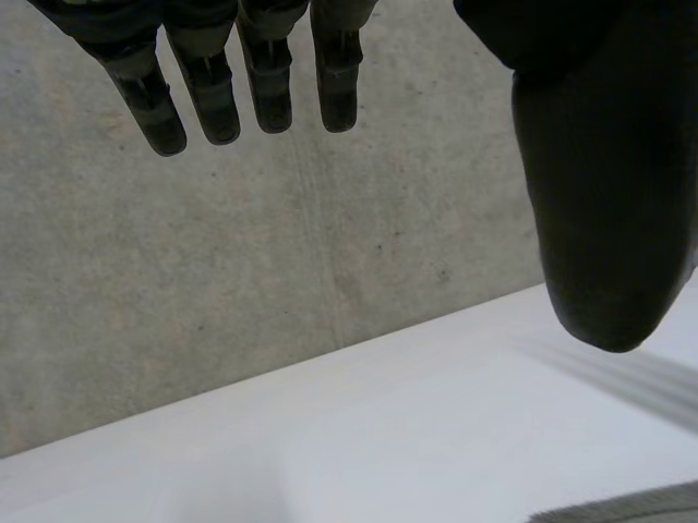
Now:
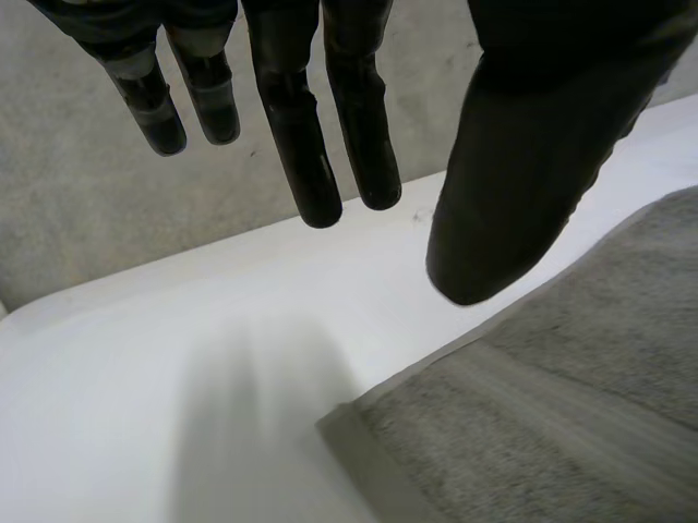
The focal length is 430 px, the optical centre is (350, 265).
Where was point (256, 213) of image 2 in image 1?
[201, 379]
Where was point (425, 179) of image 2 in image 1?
[362, 345]
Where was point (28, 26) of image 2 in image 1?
[11, 232]
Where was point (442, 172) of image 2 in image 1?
[377, 338]
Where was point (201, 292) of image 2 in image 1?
[133, 481]
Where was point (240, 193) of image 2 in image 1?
[187, 362]
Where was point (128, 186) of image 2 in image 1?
[81, 360]
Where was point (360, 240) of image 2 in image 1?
[286, 426]
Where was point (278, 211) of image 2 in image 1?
[223, 377]
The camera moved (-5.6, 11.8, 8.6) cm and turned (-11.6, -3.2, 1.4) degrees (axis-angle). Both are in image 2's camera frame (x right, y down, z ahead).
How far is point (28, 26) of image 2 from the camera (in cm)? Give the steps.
Match in image 1: (11, 232)
Lens distortion: small
Corrected for the turn = (11, 232) rotated by (11.6, 3.2, -1.4) degrees = (36, 153)
Shift in y = 153 - 26 = 127 px
Pixels from centre = 153 - 265 = -112 px
Depth = (focal length · move down - pixels from centre · move ahead) / shift = (430 · 11.8 - (-112) · 8.6) / 127 = (5074 - (-963.2)) / 127 = 6037.2 / 127 = 47.5 cm
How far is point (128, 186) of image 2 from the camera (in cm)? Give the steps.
Match in image 1: (81, 360)
Lens distortion: small
Corrected for the turn = (81, 360) rotated by (11.6, 3.2, -1.4) degrees = (121, 276)
Shift in y = 276 - 186 = 90 px
Pixels from centre = 276 - 265 = 11 px
Depth = (focal length · move down - pixels from centre · move ahead) / shift = (430 · 11.8 - 11 · 8.6) / 90 = (5074 - 94.6) / 90 = 4979.4 / 90 = 55.3 cm
